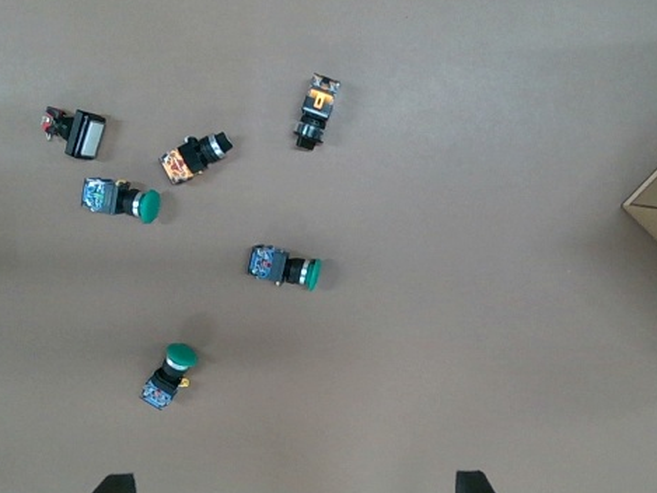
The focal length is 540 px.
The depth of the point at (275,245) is 25.1 inches.
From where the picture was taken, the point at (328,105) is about 22.9 inches away.
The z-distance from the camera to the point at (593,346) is 25.2 inches.
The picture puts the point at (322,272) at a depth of 25.2 inches.
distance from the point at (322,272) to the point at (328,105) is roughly 7.4 inches
